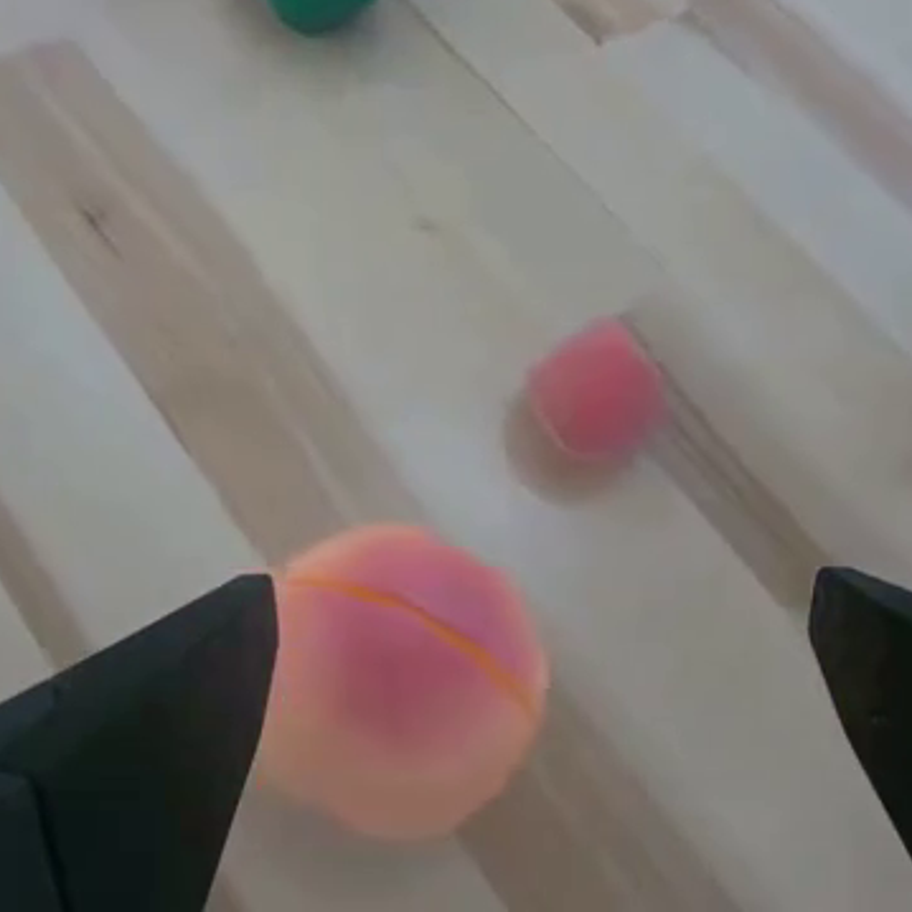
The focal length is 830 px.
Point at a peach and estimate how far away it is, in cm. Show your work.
Pixel: (410, 674)
Edges: (391, 838), (423, 529)
Span in the image = sqrt((423 - 391)^2 + (838 - 529)^2) = 311 px
Physical span ≈ 5.0 cm
Depth = focal length * physical span / span in the image = 830 * 5.0 / 311 = 13.3 cm
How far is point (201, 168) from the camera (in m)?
0.214
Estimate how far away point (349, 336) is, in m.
0.201
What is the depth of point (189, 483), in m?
0.178
